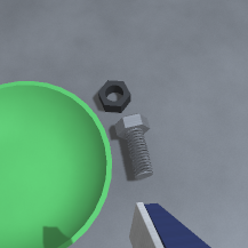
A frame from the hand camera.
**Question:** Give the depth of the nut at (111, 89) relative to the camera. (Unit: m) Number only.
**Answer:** 0.239

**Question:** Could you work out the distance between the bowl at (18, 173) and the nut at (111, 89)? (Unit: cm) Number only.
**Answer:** 8.5

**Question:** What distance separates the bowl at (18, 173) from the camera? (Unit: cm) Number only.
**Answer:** 21.5

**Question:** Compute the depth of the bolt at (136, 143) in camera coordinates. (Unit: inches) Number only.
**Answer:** 8.3

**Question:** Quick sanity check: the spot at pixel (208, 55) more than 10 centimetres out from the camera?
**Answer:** yes

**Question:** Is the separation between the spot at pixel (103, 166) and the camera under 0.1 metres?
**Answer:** no

